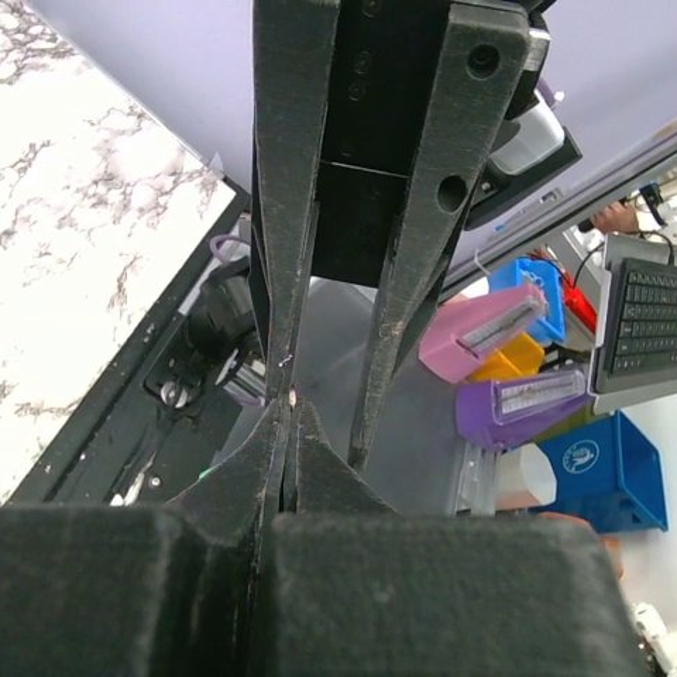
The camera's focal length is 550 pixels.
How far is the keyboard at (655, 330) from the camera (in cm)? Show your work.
Actual size ≈ 13.1 cm
Opposite edges: (648, 374), (667, 265)
Size in the image = √((667 − 648)² + (374 − 265)²) = 111 px
Distance = focal length × actual size / size in the image = 550 × 13.1 / 111 = 64.9 cm
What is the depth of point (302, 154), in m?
0.15
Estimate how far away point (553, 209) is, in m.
0.71
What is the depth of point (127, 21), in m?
0.72
